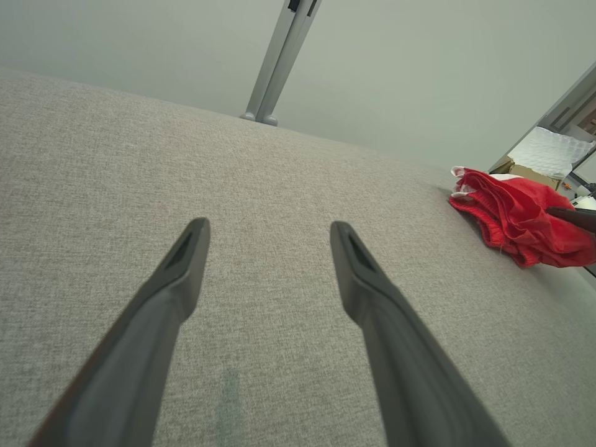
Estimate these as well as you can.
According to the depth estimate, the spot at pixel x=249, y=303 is 17.8 cm from the camera.
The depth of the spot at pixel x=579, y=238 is 37.8 cm.
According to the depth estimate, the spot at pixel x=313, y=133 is 75.9 cm from the camera.
